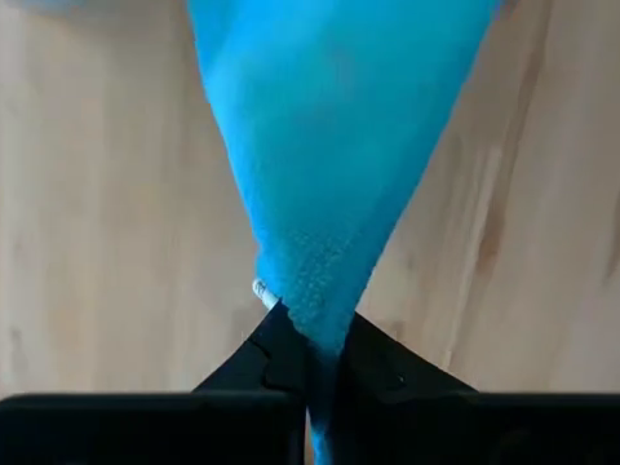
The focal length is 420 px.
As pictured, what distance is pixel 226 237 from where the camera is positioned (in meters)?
0.340

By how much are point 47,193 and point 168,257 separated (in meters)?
0.113

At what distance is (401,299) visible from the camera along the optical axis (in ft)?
1.162

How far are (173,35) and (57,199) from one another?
0.534ft

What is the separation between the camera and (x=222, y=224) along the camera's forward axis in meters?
0.338

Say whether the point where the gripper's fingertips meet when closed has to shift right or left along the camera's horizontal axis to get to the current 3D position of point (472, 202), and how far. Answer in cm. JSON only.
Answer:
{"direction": "right", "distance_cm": 12.5}

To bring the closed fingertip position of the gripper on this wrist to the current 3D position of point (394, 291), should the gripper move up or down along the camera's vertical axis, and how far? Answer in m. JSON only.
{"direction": "down", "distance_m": 0.029}

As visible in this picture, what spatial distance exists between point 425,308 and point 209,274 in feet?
0.598

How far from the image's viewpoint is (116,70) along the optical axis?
0.310 m

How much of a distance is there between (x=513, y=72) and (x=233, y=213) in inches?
9.25

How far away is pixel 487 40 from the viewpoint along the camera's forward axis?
0.313m

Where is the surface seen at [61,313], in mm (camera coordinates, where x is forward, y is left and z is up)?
(350, 220, -71)

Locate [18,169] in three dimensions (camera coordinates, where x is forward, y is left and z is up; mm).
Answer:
(323, 239, 52)

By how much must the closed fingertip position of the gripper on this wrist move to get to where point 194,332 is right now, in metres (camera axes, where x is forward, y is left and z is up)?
(0.247, 0.102, -0.067)

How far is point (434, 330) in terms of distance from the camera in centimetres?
36.0

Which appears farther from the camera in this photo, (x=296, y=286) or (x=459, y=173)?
(x=459, y=173)

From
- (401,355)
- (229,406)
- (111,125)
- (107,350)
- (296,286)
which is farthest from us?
(107,350)

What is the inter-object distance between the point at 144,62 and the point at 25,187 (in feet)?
0.473

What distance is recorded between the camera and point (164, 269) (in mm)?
344

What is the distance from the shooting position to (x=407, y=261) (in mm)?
347

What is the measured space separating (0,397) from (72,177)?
0.227 meters

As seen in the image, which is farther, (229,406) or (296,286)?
(296,286)

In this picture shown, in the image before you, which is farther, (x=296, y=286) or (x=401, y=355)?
(x=296, y=286)

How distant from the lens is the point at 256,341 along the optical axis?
2.88 inches

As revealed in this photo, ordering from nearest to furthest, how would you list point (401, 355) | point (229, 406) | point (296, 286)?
1. point (229, 406)
2. point (401, 355)
3. point (296, 286)

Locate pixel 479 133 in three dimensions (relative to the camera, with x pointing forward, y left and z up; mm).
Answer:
(327, -128, 75)

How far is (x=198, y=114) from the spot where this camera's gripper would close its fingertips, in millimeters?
252
